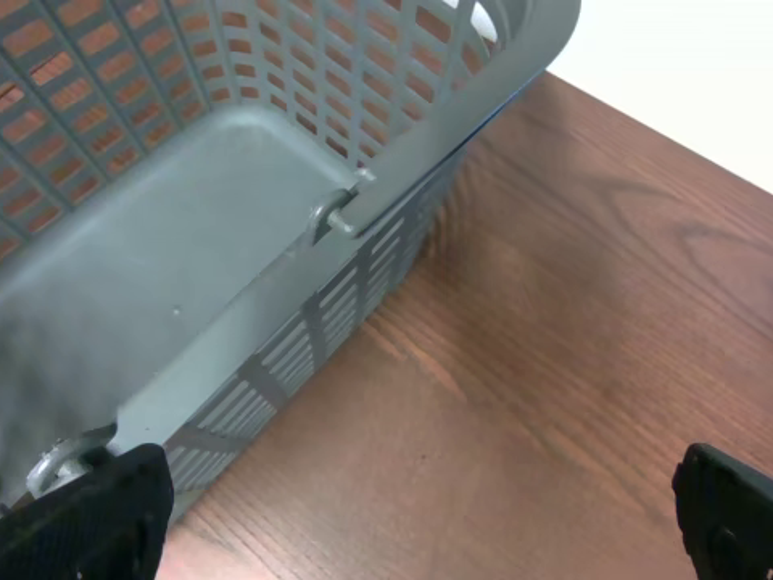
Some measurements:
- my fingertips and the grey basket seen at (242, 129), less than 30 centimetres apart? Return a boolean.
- false
